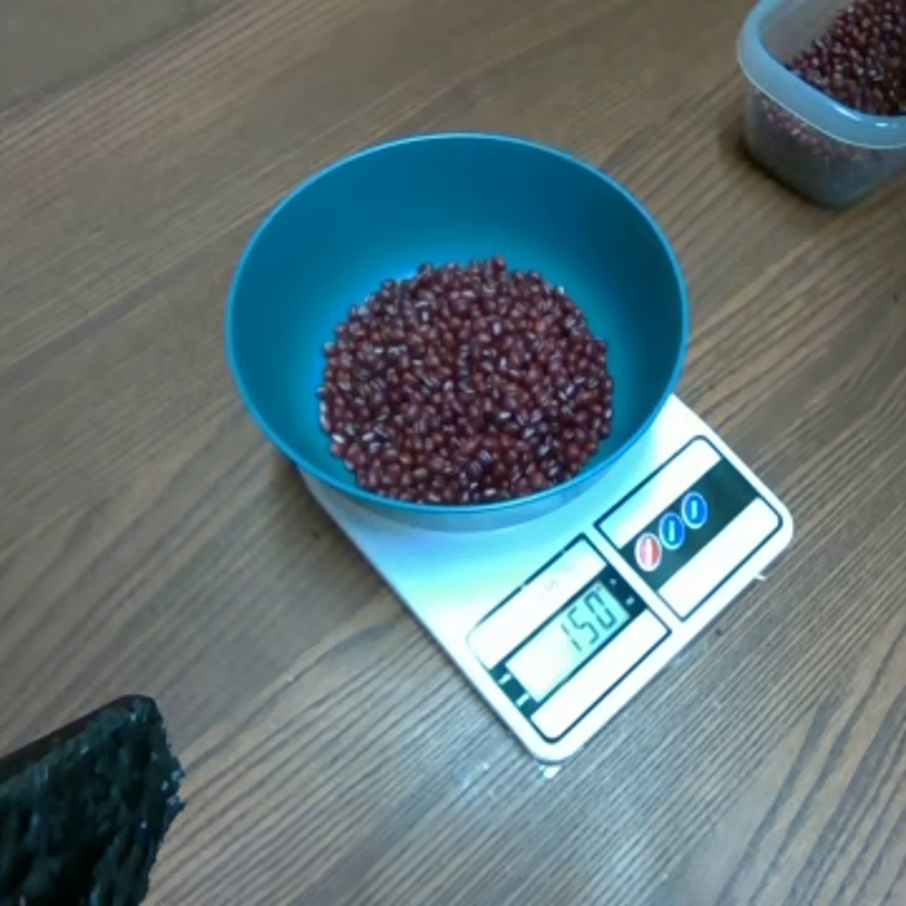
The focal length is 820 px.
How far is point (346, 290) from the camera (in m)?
0.355
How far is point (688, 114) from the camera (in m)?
0.496
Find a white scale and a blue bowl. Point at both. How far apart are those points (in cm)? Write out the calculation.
White scale: pixel (562, 600), depth ≈ 33.6 cm
Blue bowl: pixel (439, 200), depth ≈ 35.3 cm
Offset across the image ≈ 17.8 cm
Depth offset = 35.3 - 33.6 = 1.7 cm
Distance = √(offset across the image² + depth offset²) = √(17.8² + 1.7²) = 17.9 cm
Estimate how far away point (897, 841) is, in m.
0.320
